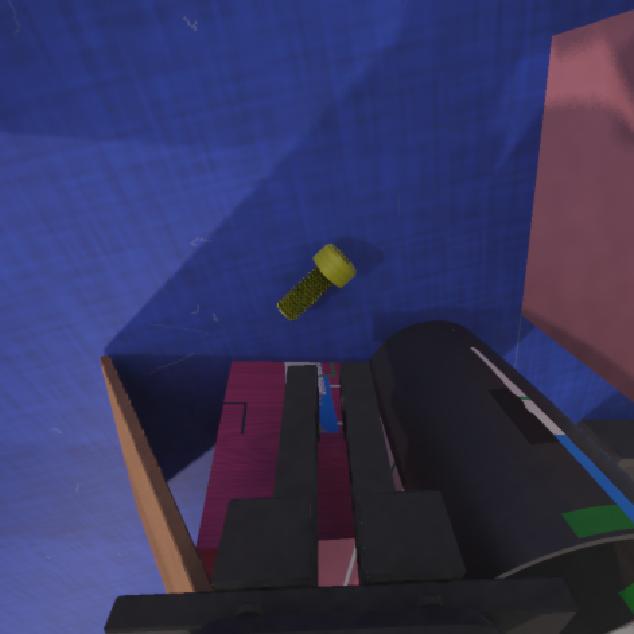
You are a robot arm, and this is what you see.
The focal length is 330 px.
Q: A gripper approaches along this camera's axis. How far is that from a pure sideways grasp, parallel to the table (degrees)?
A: approximately 59°
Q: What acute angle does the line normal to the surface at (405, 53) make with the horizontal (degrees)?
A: approximately 90°
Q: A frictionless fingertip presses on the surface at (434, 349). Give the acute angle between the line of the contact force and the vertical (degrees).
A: approximately 85°
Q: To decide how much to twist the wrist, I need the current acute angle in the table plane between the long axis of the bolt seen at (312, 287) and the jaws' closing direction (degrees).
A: approximately 41°
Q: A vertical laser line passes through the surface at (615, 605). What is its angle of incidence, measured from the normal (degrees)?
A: approximately 90°
